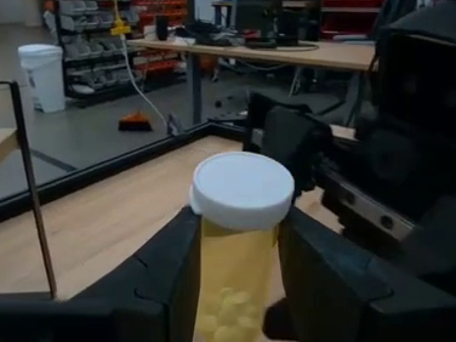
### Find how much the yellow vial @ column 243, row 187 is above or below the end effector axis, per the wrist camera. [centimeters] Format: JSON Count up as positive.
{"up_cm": 1.5}

